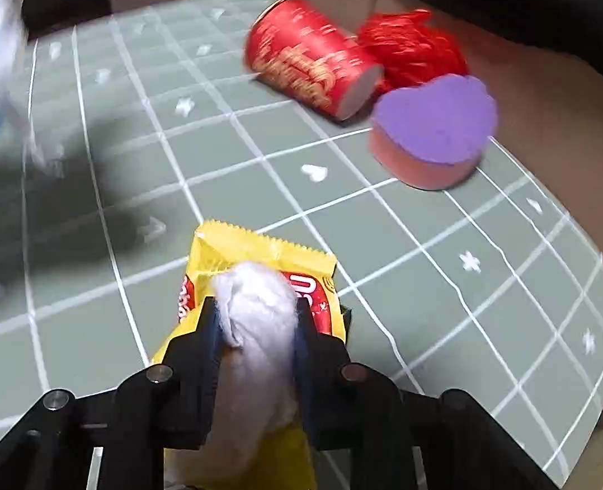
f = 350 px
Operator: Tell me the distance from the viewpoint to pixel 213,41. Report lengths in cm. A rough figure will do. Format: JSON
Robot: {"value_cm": 28}
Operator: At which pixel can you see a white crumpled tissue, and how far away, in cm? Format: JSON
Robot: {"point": [258, 316], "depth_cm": 10}
